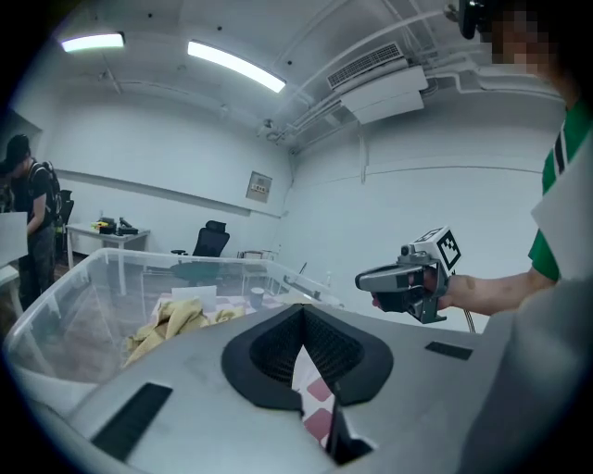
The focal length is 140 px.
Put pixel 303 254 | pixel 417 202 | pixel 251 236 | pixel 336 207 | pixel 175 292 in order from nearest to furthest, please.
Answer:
pixel 175 292
pixel 417 202
pixel 336 207
pixel 303 254
pixel 251 236

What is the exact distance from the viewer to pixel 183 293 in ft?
1.189

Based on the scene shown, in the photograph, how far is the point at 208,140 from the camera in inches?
77.70

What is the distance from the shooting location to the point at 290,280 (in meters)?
0.520

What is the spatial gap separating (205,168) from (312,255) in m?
2.421

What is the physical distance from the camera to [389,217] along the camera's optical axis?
4.624ft

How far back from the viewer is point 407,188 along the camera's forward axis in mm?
1277

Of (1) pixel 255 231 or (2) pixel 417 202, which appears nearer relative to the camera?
(2) pixel 417 202

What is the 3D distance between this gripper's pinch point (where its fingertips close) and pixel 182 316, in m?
0.322

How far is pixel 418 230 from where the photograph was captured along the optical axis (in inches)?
45.61

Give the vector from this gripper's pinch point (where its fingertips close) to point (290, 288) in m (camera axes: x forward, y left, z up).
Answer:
(0.403, 0.045, -0.142)

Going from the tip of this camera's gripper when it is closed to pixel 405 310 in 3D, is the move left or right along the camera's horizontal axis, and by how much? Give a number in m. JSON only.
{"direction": "right", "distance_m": 0.164}

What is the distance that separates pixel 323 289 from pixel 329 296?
30 mm

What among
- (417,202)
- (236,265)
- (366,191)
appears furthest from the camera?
(366,191)

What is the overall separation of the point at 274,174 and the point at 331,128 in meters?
1.471

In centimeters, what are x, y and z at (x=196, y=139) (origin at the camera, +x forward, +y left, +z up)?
(184.4, 181.9, 172.2)

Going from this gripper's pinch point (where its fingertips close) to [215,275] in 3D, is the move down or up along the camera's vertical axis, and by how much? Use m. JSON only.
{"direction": "down", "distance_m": 0.084}

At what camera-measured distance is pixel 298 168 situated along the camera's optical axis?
295.3 centimetres

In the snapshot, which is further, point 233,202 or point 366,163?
point 233,202

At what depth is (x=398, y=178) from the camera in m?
1.357

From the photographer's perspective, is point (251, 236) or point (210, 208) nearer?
point (210, 208)

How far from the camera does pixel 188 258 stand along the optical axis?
37.7cm

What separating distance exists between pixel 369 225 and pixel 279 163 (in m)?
2.362

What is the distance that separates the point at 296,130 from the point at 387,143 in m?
1.675

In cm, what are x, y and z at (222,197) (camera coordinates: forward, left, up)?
(234.9, 142.6, 72.3)

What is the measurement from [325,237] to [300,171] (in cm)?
167.6

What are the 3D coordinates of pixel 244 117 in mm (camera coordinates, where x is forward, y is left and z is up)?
(2068, 1058, 2263)
